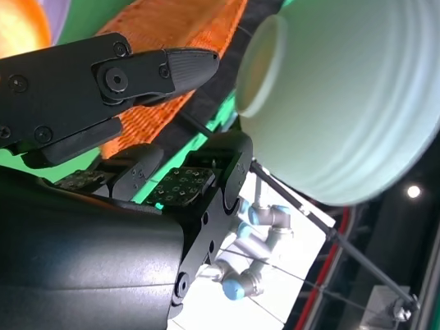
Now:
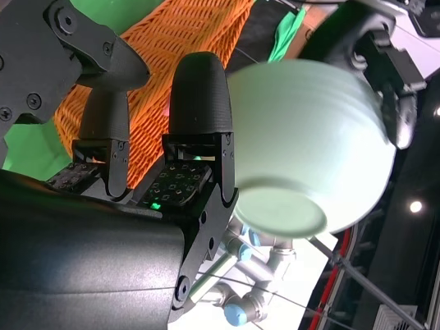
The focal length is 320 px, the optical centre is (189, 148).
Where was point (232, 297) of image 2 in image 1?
[231, 273]
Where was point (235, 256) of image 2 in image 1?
[234, 233]
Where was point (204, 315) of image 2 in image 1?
[203, 290]
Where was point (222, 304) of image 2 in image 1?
[220, 280]
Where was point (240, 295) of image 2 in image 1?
[239, 272]
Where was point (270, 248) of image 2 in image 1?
[269, 227]
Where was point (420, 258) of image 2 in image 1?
[415, 242]
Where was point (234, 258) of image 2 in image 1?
[233, 235]
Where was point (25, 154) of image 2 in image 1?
hidden
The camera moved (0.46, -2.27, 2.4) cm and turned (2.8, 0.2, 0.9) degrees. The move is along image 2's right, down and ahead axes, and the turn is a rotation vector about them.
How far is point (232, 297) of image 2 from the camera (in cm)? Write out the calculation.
Same point in image 1: (231, 273)
Lens distortion: small
Without the rotation = (231, 273) rotated by (-2.8, -0.2, -0.9) degrees = (233, 291)
Parallax in y = 291 − 297 = -6 px, too small to triangulate
Depth by eye ≈ 167.3 cm
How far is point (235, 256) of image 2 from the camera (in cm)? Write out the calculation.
Same point in image 1: (234, 233)
Lens distortion: small
Without the rotation = (234, 233) rotated by (-2.8, -0.2, -0.9) degrees = (235, 249)
Parallax in y = 249 − 256 = -7 px, too small to triangulate
Depth by eye ≈ 148.0 cm
